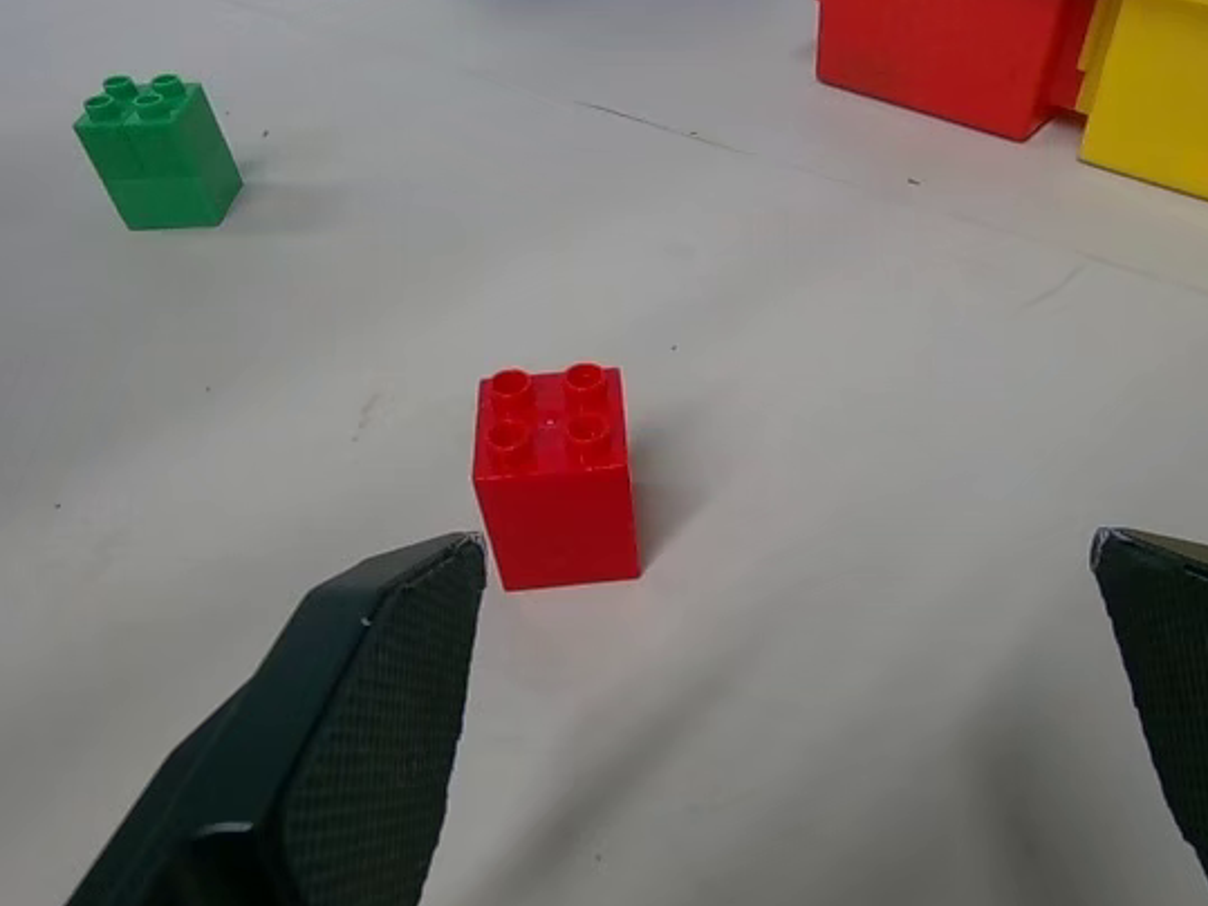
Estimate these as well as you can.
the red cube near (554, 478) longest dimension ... 4 centimetres
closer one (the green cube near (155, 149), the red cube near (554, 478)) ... the red cube
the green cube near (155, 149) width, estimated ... 4 centimetres
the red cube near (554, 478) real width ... 3 centimetres
